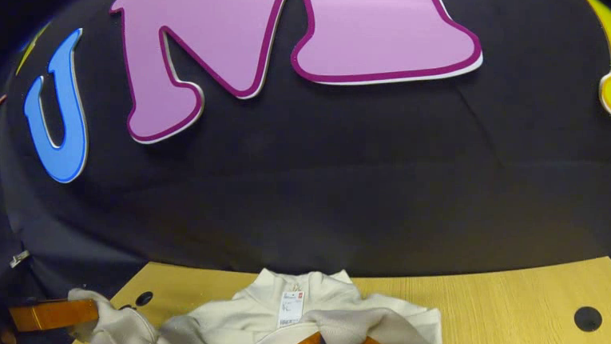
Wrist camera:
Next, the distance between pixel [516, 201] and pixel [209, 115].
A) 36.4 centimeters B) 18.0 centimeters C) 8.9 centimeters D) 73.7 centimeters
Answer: A
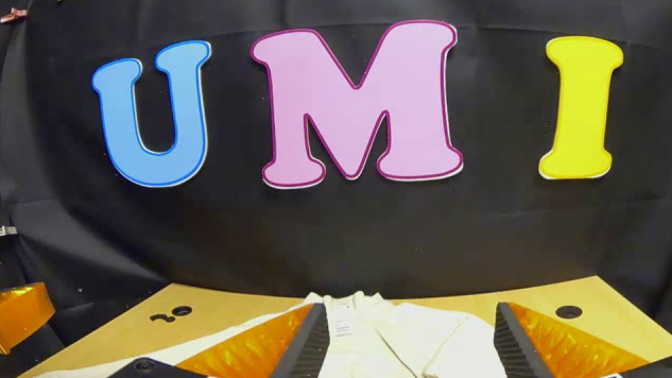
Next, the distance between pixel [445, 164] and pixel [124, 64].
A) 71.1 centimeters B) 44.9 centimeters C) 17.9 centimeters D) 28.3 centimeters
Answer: A
